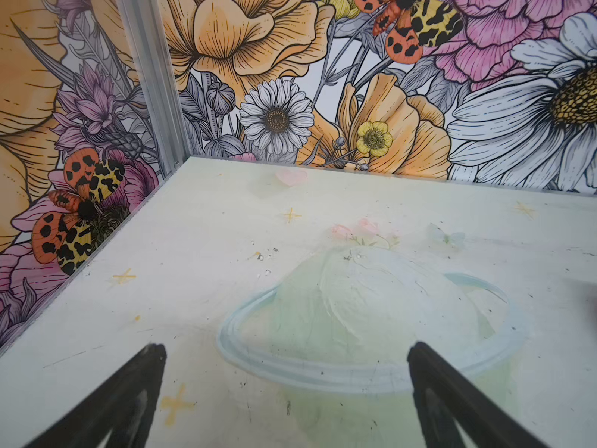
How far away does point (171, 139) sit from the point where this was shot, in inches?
17 in.
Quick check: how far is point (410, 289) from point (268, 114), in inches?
13 in.
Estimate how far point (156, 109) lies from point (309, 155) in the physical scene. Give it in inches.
11 in.
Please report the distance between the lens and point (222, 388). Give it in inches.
7 in.
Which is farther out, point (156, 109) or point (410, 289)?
Point (156, 109).
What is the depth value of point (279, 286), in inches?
10 in.
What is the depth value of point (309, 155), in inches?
18 in.
